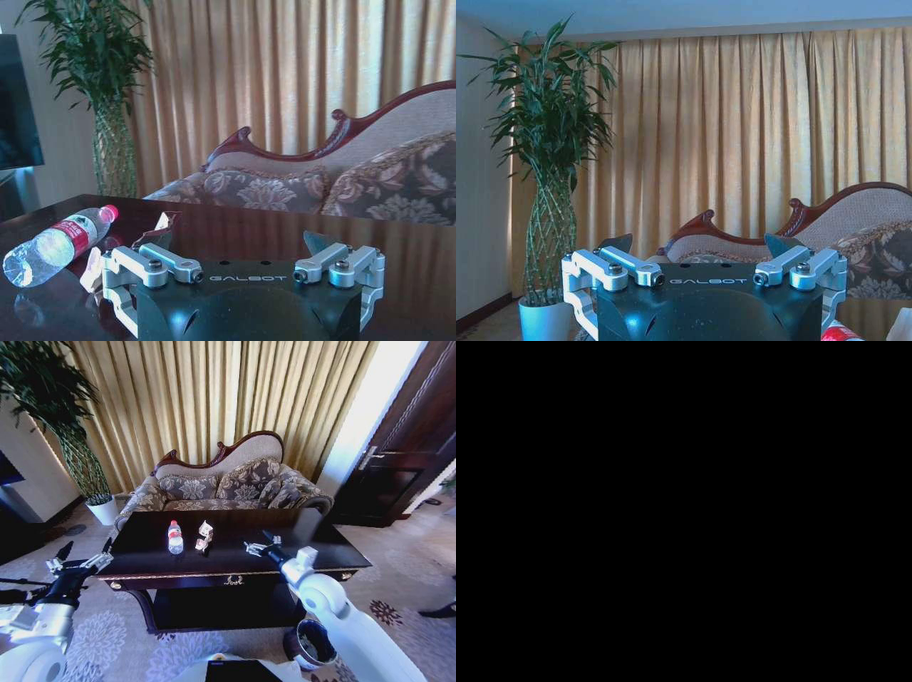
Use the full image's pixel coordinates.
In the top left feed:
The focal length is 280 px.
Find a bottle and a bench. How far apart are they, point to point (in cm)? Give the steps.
Bottle: pixel (58, 245), depth ≈ 38.6 cm
Bench: pixel (285, 234), depth ≈ 46.9 cm
Offset in the image plane ≈ 33.5 cm
Depth offset = 46.9 − 38.6 = 8.3 cm
Distance = √(offset in the image plane² + depth offset²) = √(33.5² + 8.3²) = 34.5 cm
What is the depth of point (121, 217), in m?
0.61
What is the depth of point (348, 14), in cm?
187.5
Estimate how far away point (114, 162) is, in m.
2.08
